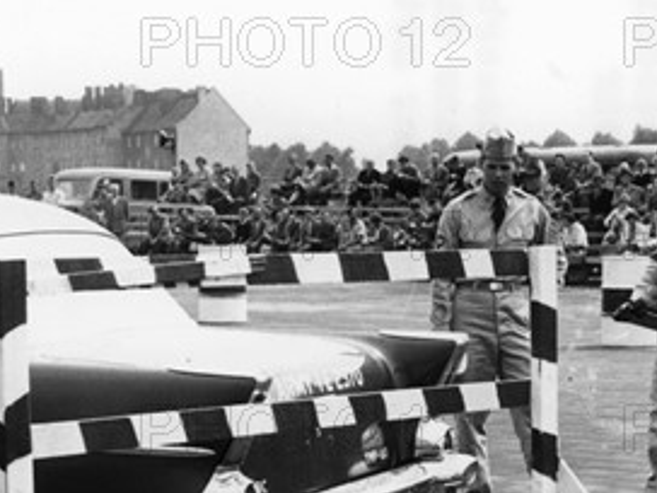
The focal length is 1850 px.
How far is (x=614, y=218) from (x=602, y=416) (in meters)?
19.0

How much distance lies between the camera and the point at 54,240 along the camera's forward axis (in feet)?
24.1

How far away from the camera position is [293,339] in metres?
7.12

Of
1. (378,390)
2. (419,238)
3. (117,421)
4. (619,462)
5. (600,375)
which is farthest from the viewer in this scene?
(419,238)

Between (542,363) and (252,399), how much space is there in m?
1.37

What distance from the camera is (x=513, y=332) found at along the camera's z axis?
9.27 meters

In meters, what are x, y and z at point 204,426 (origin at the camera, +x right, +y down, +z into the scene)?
(-0.39, 0.57, 5.87)

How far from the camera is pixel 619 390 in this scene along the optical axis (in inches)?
632

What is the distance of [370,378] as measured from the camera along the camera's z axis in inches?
272

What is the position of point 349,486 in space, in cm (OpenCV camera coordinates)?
(7, 88, 672)

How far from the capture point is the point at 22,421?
554 cm

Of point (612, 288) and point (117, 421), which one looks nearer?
point (117, 421)

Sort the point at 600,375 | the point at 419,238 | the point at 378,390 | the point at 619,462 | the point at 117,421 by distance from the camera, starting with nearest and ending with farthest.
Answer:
the point at 117,421, the point at 378,390, the point at 619,462, the point at 600,375, the point at 419,238

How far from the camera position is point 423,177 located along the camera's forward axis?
41.0m

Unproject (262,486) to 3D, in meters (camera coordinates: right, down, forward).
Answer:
(-0.22, 0.81, 6.22)

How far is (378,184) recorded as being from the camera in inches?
1561

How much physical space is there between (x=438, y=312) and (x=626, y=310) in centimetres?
120

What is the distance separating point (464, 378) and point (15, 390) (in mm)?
4054

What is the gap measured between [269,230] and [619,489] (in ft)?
96.3

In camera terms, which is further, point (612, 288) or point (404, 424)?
point (612, 288)

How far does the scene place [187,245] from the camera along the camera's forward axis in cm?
4024

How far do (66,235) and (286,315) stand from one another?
819 inches

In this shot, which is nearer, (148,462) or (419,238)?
(148,462)
